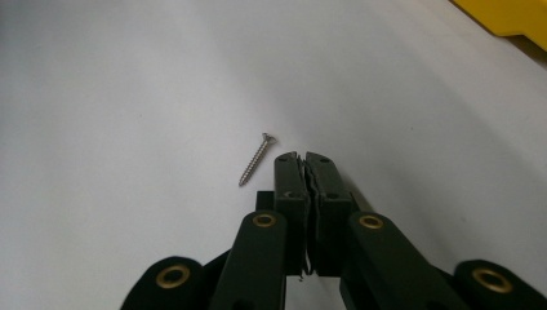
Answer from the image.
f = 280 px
- the small silver screw at pixel 256,158 depth estimate: 12.0 cm
- distance camera to the point at 181,94: 13.9 cm
- the point at 127,113 depth from viewpoint: 13.7 cm
- distance from camera to the point at 463,140: 11.6 cm
- depth reading for the point at 280,167: 9.1 cm
- point-to-point distance the small silver screw at pixel 256,158–the point at 312,22: 8.2 cm
